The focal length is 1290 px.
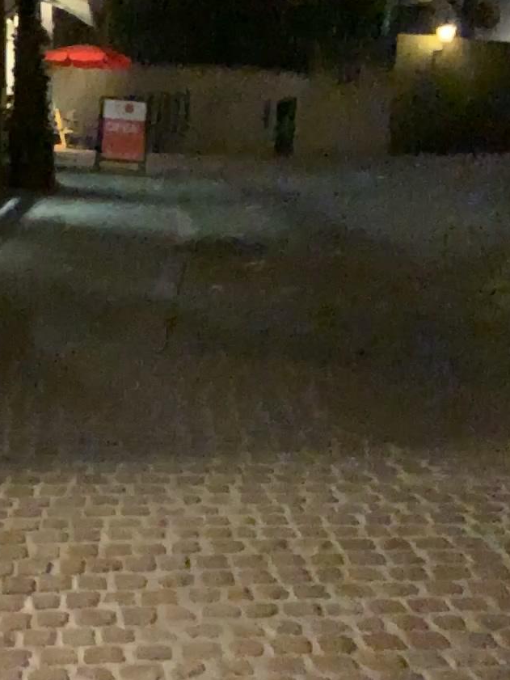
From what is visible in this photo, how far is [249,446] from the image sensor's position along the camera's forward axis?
4.56 m

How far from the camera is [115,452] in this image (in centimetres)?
443

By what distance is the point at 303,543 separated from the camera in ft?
12.2

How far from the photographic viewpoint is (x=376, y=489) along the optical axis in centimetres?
419

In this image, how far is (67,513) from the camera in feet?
12.7

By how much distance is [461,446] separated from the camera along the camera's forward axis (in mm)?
4675

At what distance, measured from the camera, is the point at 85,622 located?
3.15 m
